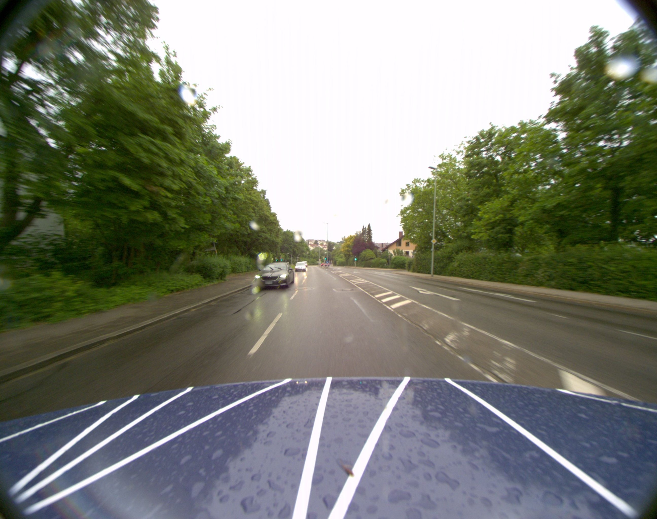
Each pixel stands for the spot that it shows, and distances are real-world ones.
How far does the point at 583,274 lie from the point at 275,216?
31.1 meters

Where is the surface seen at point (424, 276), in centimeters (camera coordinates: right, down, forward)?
(1017, 150, 2467)

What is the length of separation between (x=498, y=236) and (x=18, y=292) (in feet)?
69.4

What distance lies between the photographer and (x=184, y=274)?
45.3ft

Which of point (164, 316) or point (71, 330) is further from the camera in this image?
point (164, 316)

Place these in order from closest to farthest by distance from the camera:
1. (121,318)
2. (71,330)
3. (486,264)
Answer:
1. (71,330)
2. (121,318)
3. (486,264)

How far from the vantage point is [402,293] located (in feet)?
38.0

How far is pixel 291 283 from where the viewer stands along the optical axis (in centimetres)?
1506

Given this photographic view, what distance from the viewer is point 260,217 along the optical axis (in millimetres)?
28309

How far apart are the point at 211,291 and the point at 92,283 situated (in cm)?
449

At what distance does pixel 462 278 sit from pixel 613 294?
33.8ft

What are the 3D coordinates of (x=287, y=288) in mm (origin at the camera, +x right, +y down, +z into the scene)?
(-2426, 1496, 13349)

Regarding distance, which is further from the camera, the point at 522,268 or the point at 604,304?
the point at 522,268

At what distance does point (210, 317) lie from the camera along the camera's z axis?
23.5ft

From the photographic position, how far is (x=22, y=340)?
188 inches

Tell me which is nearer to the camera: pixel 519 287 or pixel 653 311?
pixel 653 311

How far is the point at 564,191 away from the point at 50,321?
20164 mm

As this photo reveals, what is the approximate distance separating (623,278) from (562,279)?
2372 mm

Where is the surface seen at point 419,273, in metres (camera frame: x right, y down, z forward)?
(10.89, 1.34, 27.96)

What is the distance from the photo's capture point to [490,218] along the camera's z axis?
14033mm

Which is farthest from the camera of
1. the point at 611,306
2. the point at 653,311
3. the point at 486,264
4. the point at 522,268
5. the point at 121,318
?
the point at 486,264

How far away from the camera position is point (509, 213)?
48.5 ft

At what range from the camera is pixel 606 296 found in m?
9.73
